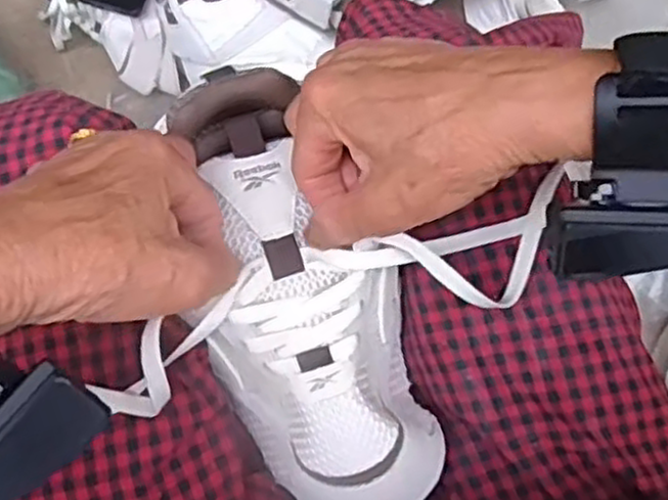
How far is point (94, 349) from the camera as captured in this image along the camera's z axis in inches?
13.85

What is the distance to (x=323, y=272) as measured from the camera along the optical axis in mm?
349

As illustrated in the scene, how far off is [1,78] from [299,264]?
1.707 ft

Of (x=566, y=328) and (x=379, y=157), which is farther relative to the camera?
(x=566, y=328)

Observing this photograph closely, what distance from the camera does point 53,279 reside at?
0.241 m

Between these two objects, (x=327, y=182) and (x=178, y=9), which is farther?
(x=178, y=9)

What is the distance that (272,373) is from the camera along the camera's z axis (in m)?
0.354

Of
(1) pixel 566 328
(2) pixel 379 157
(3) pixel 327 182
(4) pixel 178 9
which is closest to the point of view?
(2) pixel 379 157

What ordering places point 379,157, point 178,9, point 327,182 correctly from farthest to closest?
point 178,9, point 327,182, point 379,157

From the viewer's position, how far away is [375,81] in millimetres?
285

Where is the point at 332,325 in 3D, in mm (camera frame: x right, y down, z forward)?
(-1, 34, 349)

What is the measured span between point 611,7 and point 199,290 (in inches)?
31.90

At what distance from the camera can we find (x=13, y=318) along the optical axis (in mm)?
235

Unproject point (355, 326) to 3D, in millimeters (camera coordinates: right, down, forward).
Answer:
(9, 35, 351)

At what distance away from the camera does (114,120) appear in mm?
384

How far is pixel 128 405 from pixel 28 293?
0.120 m

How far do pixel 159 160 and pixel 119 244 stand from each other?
4.7 centimetres

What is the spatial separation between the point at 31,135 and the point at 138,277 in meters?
0.149

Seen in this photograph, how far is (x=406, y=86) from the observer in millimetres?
274

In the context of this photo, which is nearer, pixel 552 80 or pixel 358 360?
pixel 552 80

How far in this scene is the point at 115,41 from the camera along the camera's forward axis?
806mm

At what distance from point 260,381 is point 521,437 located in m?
0.126

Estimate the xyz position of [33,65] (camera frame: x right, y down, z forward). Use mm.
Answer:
(-354, -217, 877)
